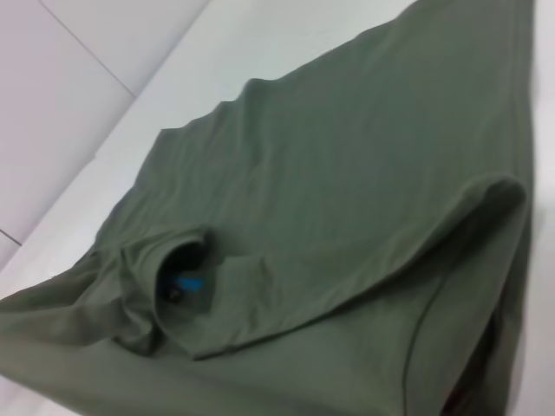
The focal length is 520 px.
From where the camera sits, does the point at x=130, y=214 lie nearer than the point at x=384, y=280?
Nope
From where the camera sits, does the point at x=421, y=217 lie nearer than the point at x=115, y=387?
Yep
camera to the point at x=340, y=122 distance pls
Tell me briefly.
About 45.6 centimeters.
